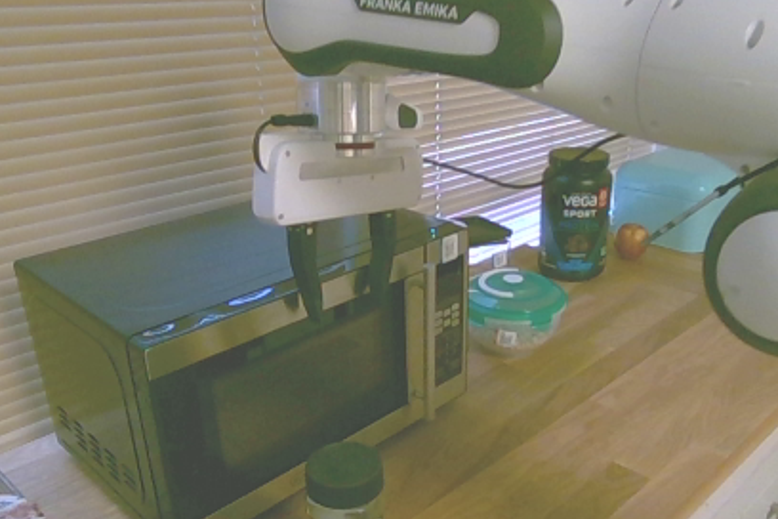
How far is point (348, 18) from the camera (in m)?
0.538
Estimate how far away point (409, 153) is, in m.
0.783
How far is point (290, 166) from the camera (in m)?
0.674
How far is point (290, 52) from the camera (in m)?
0.577
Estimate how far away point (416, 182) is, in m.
0.800
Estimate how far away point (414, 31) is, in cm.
51.1
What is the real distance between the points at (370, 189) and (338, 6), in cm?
23.5
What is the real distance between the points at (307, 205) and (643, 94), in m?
0.334
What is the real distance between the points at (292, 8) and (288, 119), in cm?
13.6
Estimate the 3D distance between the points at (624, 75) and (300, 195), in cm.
32.4
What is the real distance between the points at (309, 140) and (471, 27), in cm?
24.0
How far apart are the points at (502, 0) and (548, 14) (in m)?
0.031
